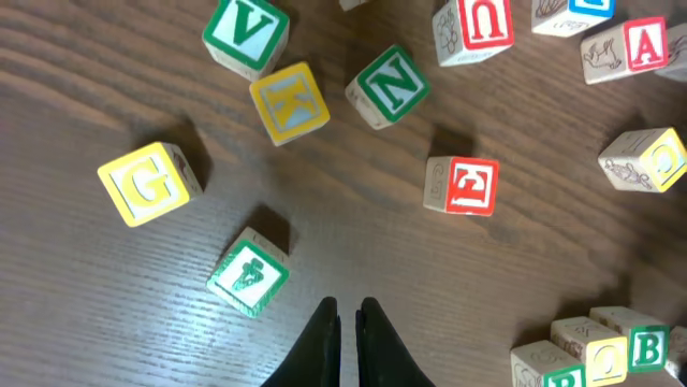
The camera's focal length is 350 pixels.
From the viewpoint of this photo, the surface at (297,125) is 16.7 centimetres away.
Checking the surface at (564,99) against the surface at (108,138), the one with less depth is the surface at (108,138).
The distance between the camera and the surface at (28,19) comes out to 16.8 centimetres.
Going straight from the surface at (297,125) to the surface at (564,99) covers 18.1 centimetres.
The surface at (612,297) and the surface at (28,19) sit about 38.9 centimetres from each other.
